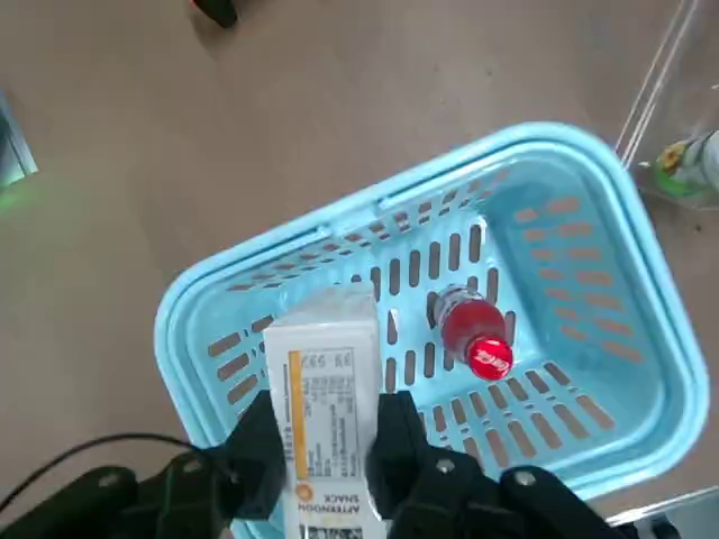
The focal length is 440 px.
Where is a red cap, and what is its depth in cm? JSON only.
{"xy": [490, 358], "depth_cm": 26.1}
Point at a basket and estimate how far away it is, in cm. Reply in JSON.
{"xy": [528, 213], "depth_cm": 37.1}
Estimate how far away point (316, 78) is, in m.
0.444
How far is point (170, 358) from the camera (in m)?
0.289
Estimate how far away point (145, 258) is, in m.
0.477
